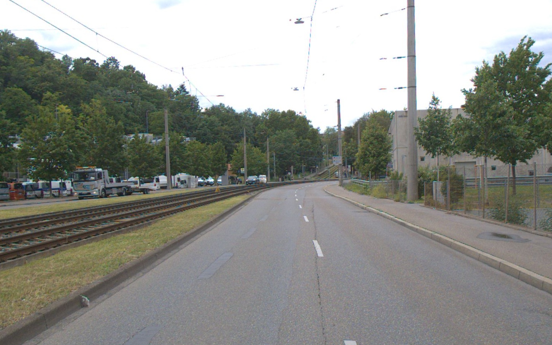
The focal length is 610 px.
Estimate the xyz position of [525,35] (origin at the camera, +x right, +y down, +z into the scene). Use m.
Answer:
(14.28, -7.50, 34.99)

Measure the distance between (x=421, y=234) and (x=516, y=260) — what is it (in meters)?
5.75

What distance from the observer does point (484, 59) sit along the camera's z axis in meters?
37.6

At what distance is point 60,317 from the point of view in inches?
255

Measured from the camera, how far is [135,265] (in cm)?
963

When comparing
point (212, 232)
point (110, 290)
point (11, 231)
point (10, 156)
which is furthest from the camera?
point (10, 156)

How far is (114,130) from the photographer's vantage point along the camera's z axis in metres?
69.5

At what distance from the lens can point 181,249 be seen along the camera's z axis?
504 inches

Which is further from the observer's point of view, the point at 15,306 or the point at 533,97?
the point at 533,97

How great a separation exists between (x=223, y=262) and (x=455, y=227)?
27.1 ft

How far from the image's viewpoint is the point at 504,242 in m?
12.9

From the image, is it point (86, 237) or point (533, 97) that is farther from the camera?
point (533, 97)

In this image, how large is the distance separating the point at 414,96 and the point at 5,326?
3061 cm

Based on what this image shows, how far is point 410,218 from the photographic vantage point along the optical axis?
2046 cm

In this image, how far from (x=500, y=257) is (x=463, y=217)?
9.40 m

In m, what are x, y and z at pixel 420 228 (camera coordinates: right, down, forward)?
(4.08, 1.51, 17.23)

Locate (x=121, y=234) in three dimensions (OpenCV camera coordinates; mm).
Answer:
(-4036, 1547, 16130)

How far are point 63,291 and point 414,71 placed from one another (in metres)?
29.3

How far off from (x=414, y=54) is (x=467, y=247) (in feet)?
76.3

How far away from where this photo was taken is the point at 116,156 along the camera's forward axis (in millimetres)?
68427

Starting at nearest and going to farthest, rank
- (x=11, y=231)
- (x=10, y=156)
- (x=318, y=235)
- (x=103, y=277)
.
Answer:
(x=103, y=277)
(x=318, y=235)
(x=11, y=231)
(x=10, y=156)

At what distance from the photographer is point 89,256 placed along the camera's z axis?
11005mm
